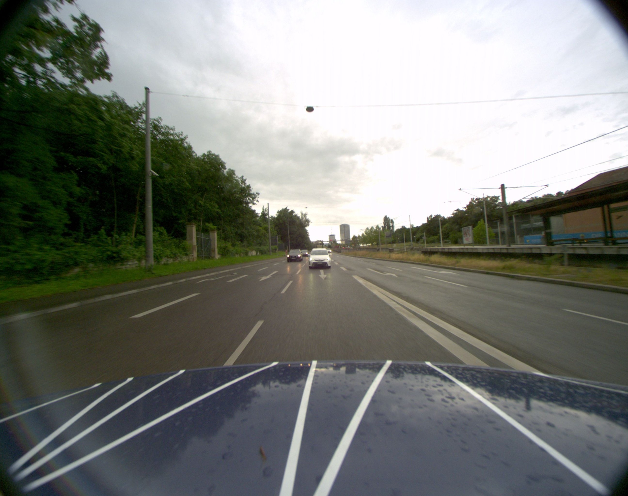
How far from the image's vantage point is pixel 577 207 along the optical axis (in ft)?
47.6

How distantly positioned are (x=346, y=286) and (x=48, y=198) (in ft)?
51.0

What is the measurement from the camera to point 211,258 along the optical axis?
2566 cm

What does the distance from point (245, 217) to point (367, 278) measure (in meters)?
39.8

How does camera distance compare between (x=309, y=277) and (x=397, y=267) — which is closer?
(x=309, y=277)

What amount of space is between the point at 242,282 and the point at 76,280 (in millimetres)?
7543

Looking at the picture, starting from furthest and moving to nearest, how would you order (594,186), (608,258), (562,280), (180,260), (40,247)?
(594,186) > (180,260) > (608,258) > (40,247) > (562,280)

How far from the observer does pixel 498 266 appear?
1179 centimetres

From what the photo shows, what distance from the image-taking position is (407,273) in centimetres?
1301

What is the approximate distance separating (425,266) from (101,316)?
58.4ft

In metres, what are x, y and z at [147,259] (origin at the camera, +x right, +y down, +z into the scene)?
(-9.98, 0.57, 13.17)

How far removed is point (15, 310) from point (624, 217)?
59.9m

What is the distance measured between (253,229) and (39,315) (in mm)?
47594

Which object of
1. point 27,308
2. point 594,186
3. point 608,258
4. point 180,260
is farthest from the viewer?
point 594,186

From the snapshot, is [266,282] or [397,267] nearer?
[266,282]

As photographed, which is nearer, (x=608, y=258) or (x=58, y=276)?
(x=58, y=276)

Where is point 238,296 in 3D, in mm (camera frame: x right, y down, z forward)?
(-2850, 1703, 8230)

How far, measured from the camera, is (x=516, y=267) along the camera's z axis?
35.4 feet

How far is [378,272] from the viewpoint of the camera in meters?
14.2

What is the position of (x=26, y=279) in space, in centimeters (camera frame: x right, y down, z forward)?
(-1179, 120, 899)

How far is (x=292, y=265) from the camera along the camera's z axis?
899 inches

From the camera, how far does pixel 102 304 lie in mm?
7529

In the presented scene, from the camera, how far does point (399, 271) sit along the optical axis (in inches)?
555
